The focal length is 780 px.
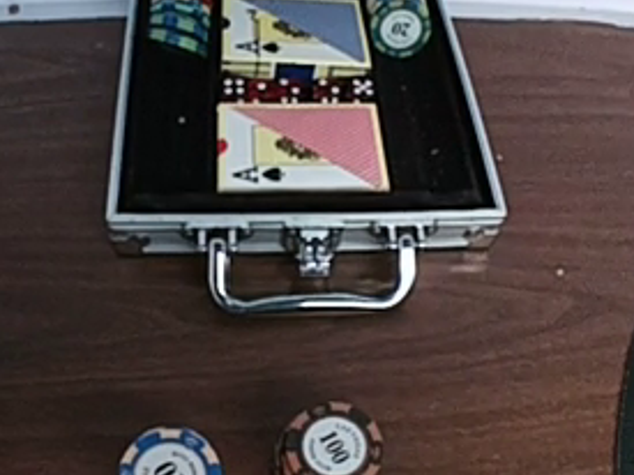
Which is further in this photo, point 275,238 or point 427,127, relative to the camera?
point 427,127

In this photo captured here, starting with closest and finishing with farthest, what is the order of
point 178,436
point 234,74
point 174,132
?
point 178,436, point 174,132, point 234,74

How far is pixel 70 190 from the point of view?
42.4cm

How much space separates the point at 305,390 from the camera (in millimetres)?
369

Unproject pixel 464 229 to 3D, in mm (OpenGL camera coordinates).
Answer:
(78, 4, -406)

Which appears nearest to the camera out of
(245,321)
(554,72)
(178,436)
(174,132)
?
(178,436)

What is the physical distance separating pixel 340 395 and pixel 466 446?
66 mm

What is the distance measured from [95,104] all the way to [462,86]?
22.5cm

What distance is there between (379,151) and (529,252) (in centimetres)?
10.2

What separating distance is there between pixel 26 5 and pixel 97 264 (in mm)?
247

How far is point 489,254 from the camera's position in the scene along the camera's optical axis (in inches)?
16.69

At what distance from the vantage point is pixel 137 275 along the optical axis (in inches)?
15.61

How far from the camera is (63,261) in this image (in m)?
0.397

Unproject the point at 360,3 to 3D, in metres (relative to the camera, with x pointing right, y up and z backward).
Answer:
(0.030, 0.153, -0.495)

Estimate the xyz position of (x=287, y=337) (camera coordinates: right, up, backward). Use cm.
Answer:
(-1.5, -5.0, -38.4)

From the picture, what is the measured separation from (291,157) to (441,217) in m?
0.087

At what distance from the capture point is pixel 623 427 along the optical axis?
0.367m

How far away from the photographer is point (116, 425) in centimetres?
34.9

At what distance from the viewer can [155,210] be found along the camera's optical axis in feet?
1.253

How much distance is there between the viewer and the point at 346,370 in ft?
1.239

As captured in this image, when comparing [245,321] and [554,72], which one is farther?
[554,72]

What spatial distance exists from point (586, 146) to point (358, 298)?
0.652ft
